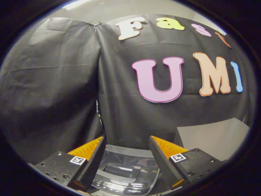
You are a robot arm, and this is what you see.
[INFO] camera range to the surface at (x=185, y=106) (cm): 41.5
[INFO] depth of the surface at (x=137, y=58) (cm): 46.9
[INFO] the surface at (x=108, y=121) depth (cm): 53.7
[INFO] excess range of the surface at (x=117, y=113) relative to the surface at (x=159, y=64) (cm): 9.3
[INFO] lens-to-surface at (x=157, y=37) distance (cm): 41.0
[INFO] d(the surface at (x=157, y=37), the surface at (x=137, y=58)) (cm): 21.6
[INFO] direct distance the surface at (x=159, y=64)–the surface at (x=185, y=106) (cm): 29.2
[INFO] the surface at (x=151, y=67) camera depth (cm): 44.8
